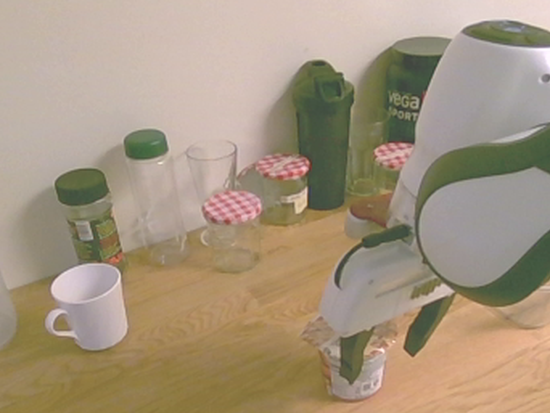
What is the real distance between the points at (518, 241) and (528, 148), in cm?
5.0
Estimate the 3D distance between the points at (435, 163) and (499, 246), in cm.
13.9
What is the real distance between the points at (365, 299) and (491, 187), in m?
0.189
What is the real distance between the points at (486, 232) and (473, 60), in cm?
14.1
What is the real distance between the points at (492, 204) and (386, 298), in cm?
20.0
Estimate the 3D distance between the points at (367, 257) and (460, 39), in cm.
17.3
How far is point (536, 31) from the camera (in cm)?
44.1
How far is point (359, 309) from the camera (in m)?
0.530
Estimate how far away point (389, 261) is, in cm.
51.6
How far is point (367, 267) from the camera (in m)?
0.508
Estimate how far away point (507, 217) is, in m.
0.351
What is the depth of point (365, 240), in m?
0.502
